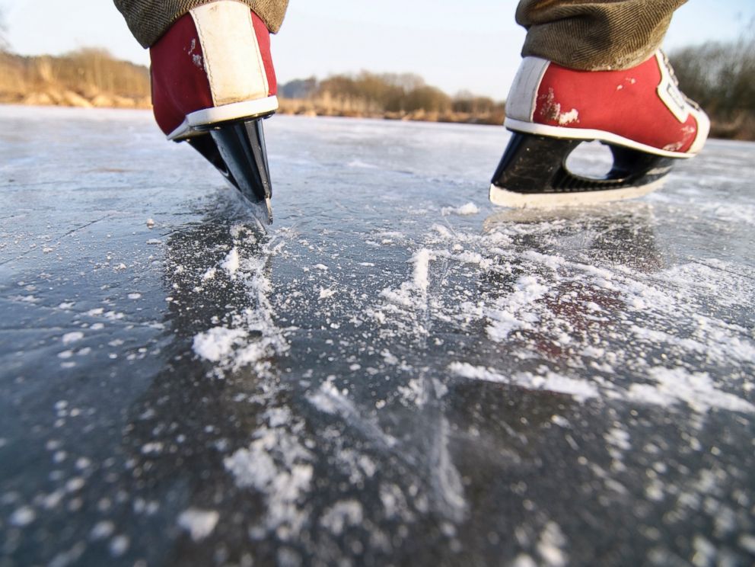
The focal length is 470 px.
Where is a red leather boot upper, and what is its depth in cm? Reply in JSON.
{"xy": [192, 72], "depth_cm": 35.3}
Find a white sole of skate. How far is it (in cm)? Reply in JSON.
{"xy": [588, 136], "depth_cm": 45.8}
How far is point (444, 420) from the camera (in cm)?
20.9
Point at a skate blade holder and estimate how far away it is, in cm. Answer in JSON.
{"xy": [563, 187], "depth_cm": 52.1}
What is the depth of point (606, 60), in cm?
43.6
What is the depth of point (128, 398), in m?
0.210
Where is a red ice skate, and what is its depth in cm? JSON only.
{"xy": [601, 118], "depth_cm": 45.5}
